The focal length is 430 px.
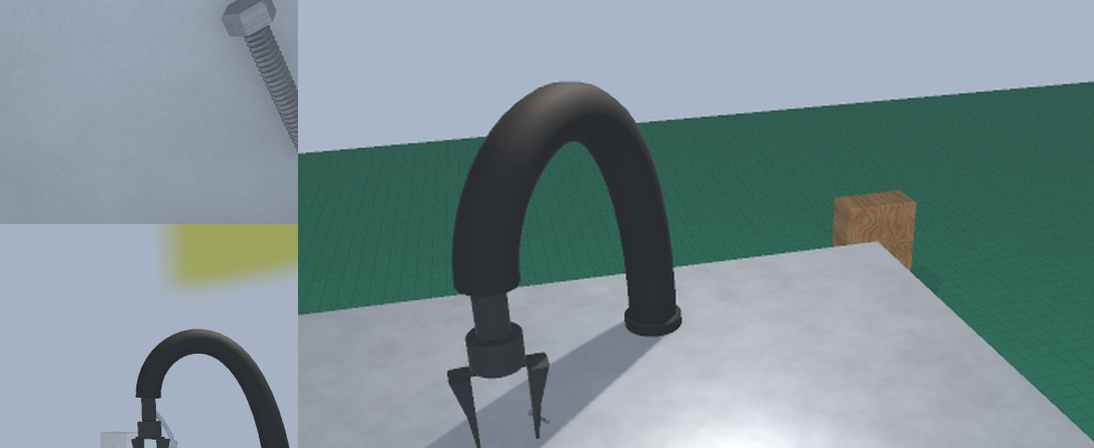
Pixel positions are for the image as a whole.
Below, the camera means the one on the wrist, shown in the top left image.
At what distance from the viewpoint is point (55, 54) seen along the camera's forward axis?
82 millimetres

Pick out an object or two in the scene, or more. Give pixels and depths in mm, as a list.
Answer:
- bolt (275, 72): 82 mm

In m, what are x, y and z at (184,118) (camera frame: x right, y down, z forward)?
(0.007, 0.001, 0.091)

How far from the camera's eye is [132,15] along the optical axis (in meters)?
0.08

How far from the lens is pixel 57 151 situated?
9.1cm

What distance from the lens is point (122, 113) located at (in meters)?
0.09

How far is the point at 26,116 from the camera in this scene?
0.09 meters

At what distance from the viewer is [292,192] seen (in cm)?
10.3

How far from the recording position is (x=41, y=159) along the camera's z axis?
0.301 feet

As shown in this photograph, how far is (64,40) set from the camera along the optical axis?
0.267ft
